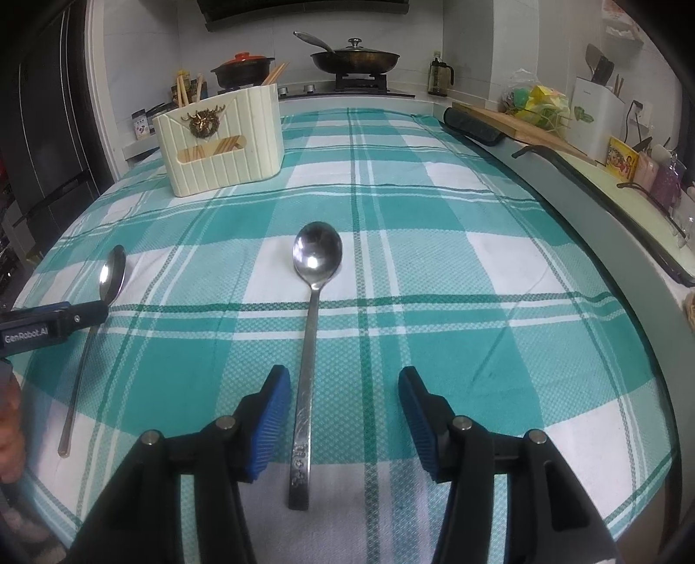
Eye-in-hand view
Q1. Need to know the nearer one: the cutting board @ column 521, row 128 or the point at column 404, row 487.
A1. The point at column 404, row 487

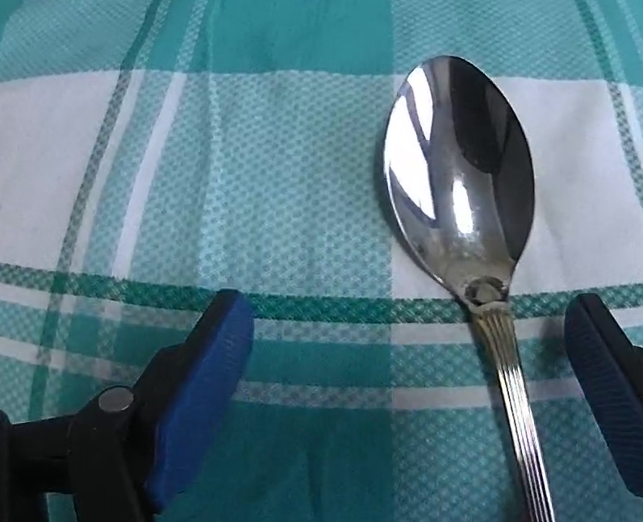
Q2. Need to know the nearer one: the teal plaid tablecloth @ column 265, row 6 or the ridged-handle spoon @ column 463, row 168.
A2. The ridged-handle spoon

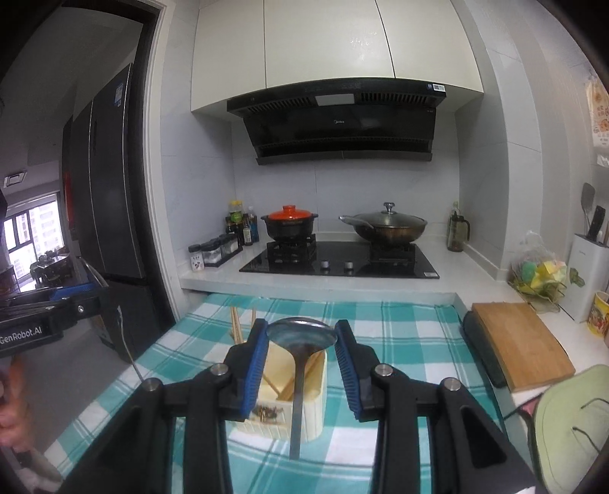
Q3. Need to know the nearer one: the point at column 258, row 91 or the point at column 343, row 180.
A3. The point at column 258, row 91

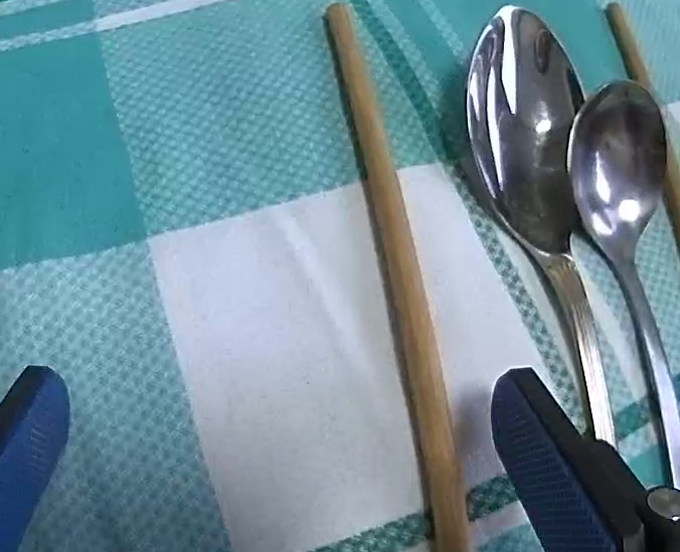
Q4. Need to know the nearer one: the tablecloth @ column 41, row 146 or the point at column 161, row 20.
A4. The tablecloth @ column 41, row 146

